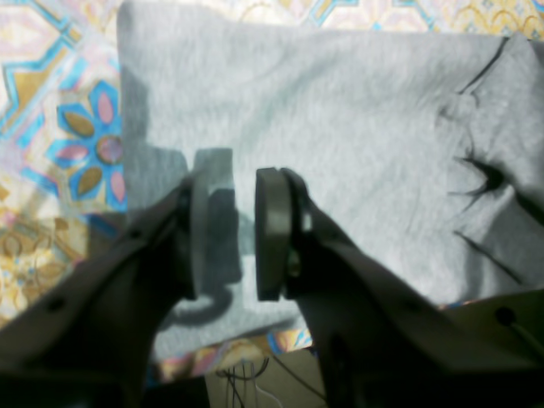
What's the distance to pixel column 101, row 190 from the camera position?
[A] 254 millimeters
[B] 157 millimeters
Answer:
[B] 157 millimeters
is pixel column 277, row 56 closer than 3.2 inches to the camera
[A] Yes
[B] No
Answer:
[B] No
